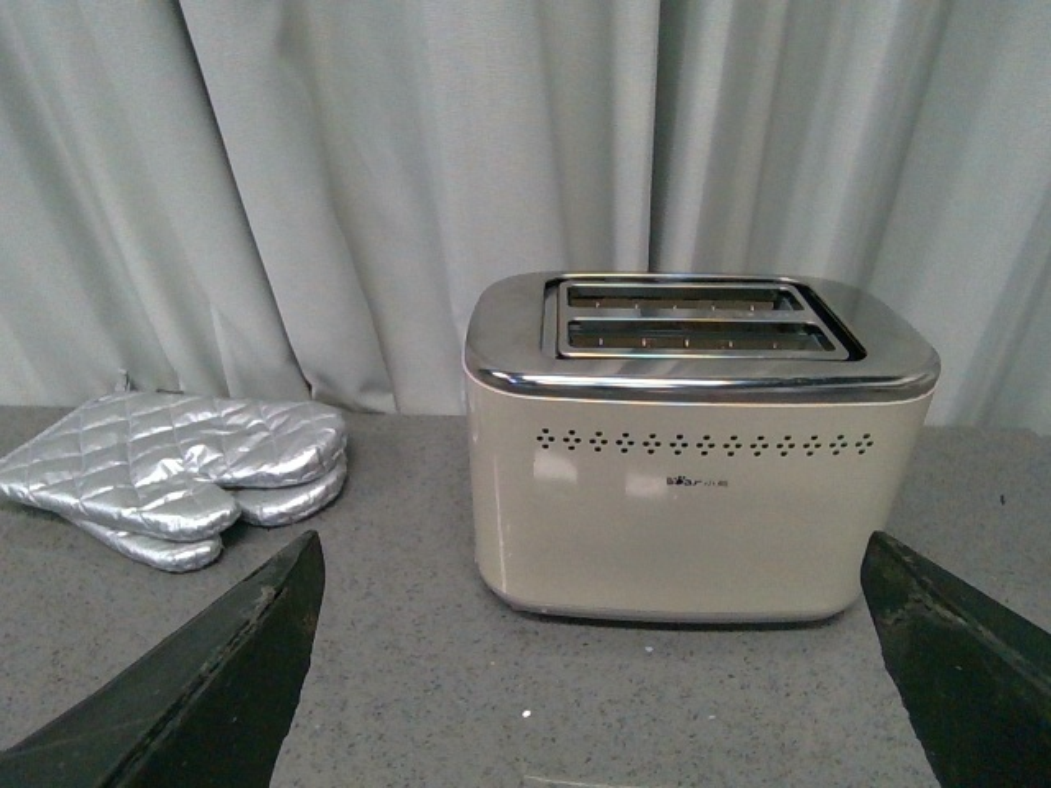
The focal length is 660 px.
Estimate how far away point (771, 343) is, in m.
0.37
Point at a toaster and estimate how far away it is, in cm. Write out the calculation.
Pixel: (692, 442)
Edge pixels: (470, 444), (910, 452)
Size in pixels = √((910 − 470)² + (452 − 444)²) = 440 px
Actual size ≈ 23.0 cm
Depth = focal length × actual size ÷ size in pixels = 660 × 23.0 ÷ 440 = 34.5 cm
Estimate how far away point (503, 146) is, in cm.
48.8
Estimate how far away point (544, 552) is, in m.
0.37
